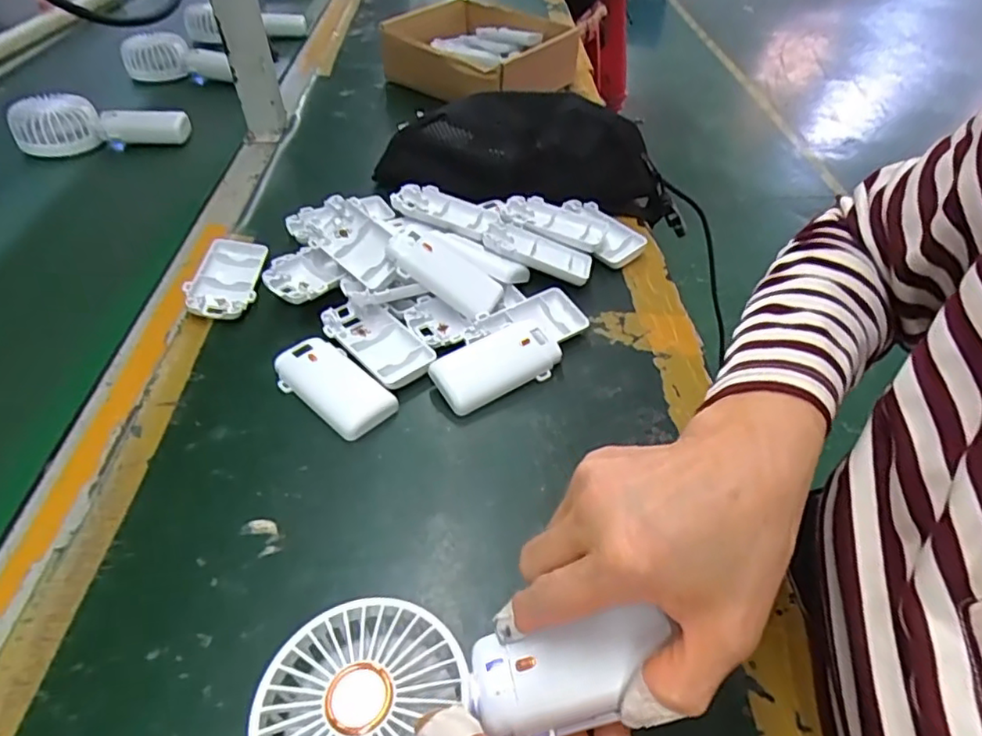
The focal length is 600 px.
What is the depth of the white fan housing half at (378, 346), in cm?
44.4
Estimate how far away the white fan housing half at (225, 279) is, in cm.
49.6
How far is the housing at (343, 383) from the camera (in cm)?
41.4
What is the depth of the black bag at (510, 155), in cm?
60.4
